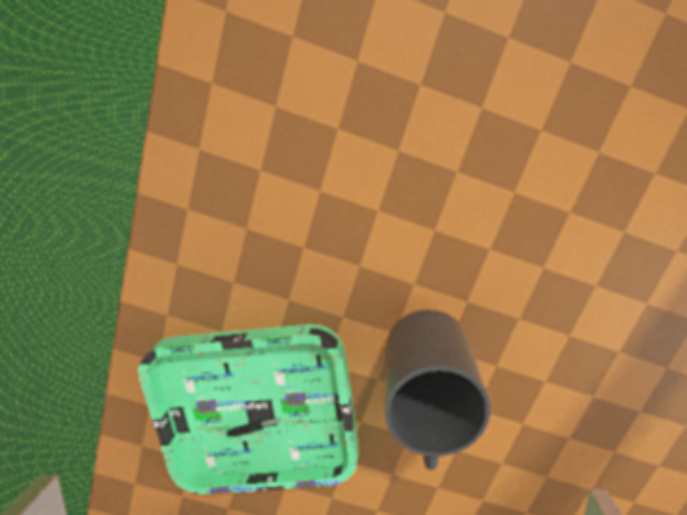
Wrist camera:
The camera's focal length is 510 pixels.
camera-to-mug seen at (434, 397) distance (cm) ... 40.4
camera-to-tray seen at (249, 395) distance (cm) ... 44.5
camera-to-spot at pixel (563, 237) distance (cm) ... 39.0
